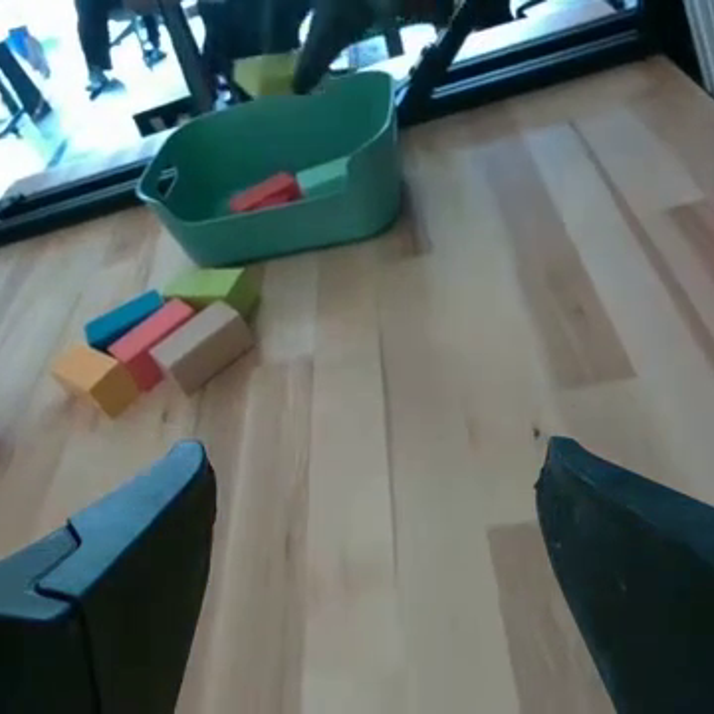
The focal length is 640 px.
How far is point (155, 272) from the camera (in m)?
0.573
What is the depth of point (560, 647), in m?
0.253
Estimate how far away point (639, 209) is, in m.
0.431
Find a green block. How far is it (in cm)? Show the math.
Pixel: (205, 286)
Endpoints: (173, 281), (259, 295)
Size in the image = √((259 - 173)² + (295 - 281)²) = 87 px
Real size ≈ 6.8 cm
Depth = focal length · real size / size in the image = 640 · 6.8 / 87 = 50.0 cm
